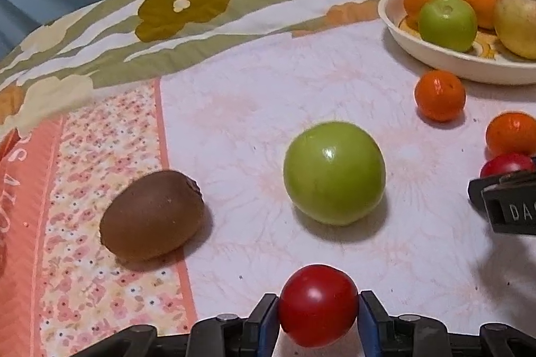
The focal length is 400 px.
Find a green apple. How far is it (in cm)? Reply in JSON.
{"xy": [333, 169], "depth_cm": 19.4}
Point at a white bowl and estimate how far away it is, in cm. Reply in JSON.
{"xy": [500, 69], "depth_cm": 26.2}
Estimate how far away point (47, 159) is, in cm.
29.6
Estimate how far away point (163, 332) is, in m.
0.190
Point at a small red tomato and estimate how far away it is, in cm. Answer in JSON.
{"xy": [318, 300], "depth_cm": 13.9}
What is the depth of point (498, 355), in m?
0.083
